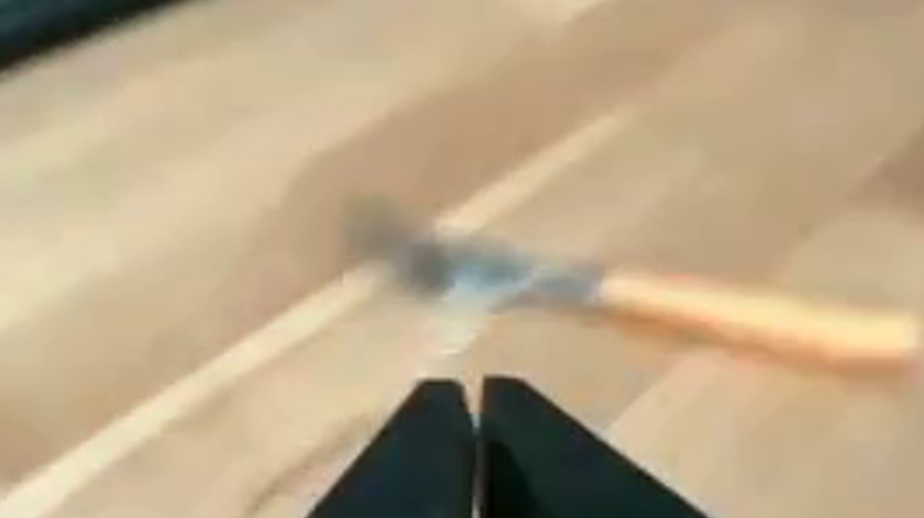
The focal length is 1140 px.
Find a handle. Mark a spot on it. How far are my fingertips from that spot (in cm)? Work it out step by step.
Where the fingertips would meet: pixel (458, 441), depth ≈ 11.0 cm
Handle: pixel (845, 337), depth ≈ 38.3 cm
Forward = object depth - fingertip depth = 38.3 - 11.0 = 27.3 cm
Right of the fingertips ≈ 15.7 cm
Down from the fingertips ≈ 1.3 cm
Distance = √(forward² + right² + down²) = √(27.3² + 15.7² + 1.3²) = 31.5 cm
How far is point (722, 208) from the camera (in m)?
0.43
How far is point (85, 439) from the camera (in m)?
0.31
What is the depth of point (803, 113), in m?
0.49
